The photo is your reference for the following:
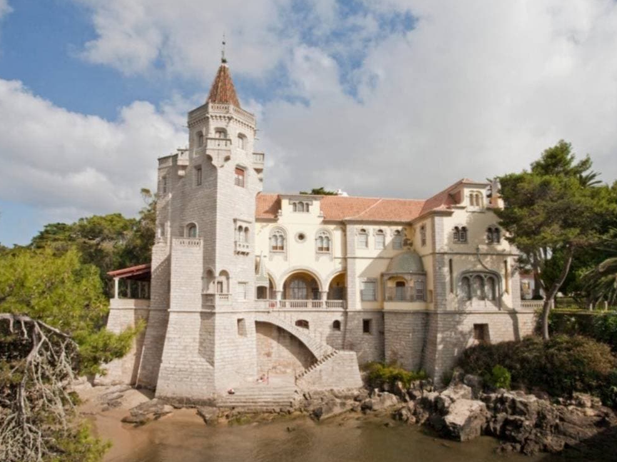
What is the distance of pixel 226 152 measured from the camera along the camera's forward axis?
89.8ft

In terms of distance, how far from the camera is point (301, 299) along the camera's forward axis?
3300 cm

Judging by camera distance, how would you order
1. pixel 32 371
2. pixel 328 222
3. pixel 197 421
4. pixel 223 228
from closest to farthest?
1. pixel 32 371
2. pixel 197 421
3. pixel 223 228
4. pixel 328 222

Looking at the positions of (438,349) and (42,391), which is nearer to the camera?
(42,391)

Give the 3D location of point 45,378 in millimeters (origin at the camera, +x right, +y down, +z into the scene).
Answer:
(-6978, 3929, 11098)

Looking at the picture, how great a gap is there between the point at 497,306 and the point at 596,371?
6717mm

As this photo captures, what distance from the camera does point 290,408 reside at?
24390 millimetres

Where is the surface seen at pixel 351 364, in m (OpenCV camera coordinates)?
(2.87, 8.83, 27.23)

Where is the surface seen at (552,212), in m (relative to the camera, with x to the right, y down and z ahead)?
(14.04, -1.04, 23.78)

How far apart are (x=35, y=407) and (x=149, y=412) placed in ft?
46.8

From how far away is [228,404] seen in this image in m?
24.2

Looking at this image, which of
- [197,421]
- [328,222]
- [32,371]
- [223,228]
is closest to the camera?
[32,371]

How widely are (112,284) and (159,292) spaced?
1458 cm

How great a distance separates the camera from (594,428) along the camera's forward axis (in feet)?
66.0

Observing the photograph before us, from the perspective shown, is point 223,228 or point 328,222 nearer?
point 223,228

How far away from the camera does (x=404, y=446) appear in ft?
66.5

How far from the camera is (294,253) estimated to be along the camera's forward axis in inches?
1239

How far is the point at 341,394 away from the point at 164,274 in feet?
46.3

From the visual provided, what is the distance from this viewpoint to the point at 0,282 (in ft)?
34.8

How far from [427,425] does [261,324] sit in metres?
12.6

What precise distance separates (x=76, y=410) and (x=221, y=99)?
23019 millimetres

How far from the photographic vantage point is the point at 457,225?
1124 inches

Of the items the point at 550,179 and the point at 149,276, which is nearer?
the point at 550,179
